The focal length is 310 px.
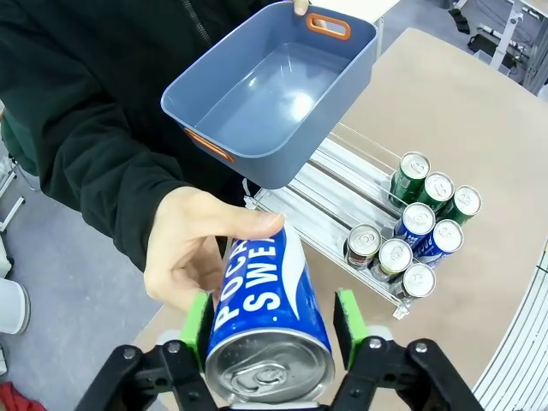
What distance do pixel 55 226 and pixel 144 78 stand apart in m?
1.981

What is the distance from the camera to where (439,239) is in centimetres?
41.1

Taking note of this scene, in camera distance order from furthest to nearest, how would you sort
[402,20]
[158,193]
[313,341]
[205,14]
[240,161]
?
1. [402,20]
2. [205,14]
3. [240,161]
4. [158,193]
5. [313,341]

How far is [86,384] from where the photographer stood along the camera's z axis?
1.343m

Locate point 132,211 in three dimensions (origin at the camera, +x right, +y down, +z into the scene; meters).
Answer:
(-0.117, 0.003, 0.235)

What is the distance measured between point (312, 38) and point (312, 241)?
367 millimetres

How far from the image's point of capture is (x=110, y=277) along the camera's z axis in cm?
159.4

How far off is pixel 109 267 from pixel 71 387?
825 mm

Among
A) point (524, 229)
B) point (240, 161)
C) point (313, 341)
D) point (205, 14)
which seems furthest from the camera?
point (524, 229)

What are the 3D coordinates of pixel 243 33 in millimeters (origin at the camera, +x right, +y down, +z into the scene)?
(-48, -262, 412)

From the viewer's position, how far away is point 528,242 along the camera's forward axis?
1.647 feet

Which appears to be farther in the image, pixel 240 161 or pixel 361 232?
pixel 361 232

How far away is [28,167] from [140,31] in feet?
6.076

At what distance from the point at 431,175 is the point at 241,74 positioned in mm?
347

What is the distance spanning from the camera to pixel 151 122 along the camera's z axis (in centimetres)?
45.1

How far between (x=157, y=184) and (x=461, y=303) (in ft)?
1.826

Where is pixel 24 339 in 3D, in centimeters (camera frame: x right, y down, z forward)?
(-176.3, 92.6, 149.5)

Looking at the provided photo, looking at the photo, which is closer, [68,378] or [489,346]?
[489,346]

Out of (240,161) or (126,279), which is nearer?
(240,161)

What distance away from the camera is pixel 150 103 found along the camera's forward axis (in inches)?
16.98

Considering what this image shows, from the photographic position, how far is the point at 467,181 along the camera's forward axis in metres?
0.577

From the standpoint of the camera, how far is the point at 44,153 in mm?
306

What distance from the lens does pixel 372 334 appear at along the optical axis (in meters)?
0.107
